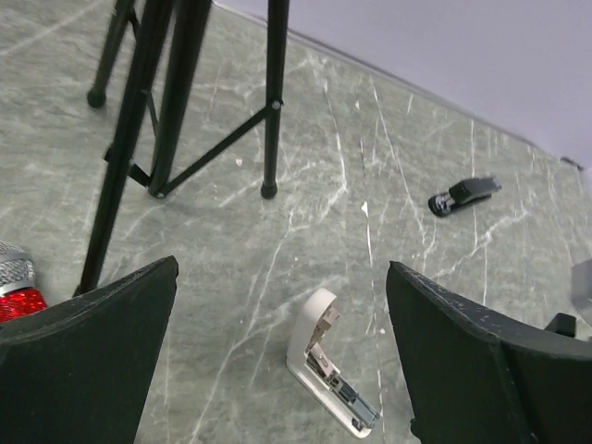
Question: How far are you from the stapler at [313, 369]? Measure from the fingertips.
A) 12.5 cm
B) 21.5 cm
Answer: B

Question: Is the black tripod at [191, 13] leftwards compared to the claw?
A) Yes
B) No
Answer: A

Question: Is the gripper more to the left than the microphone at [21, 300] is?
A) Yes
B) No
Answer: B

Question: What's the approach distance from the fingertips to the microphone at [21, 300]?
A) 0.7 cm
B) 3.6 cm
C) 2.1 cm
D) 1.2 cm
Answer: B

Question: What distance along the pointing axis separates the jaws from the black tripod at [191, 13]?
A) 56.5 cm
B) 115.4 cm
C) 13.5 cm
D) 27.7 cm
Answer: C

